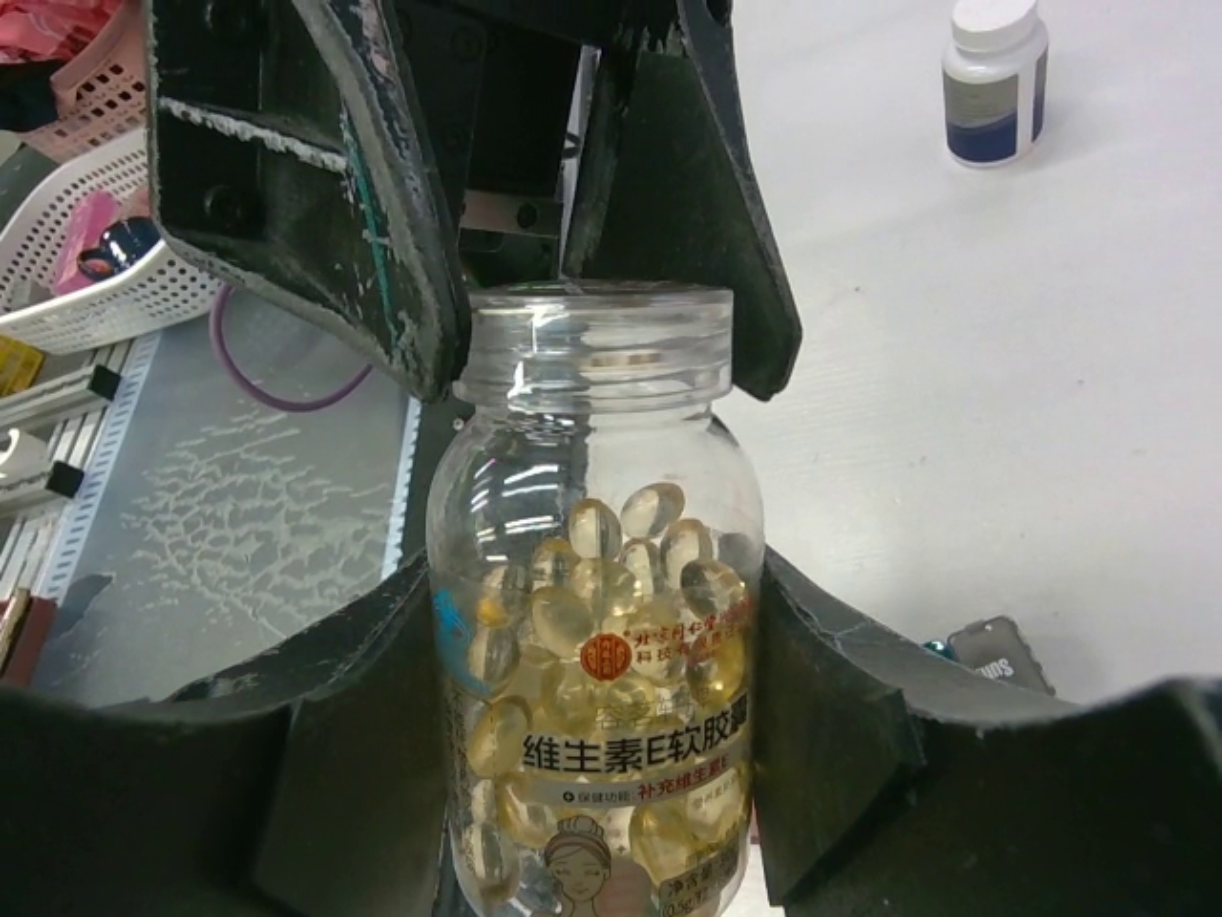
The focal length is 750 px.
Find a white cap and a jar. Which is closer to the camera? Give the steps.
White cap: at (978, 29), depth ~ 36.8 cm
Jar: at (596, 511), depth ~ 9.0 cm
Compare the depths: 9.0 < 36.8
Closer: jar
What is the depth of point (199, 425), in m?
0.642
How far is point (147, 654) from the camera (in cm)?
53.8
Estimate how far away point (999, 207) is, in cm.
41.7
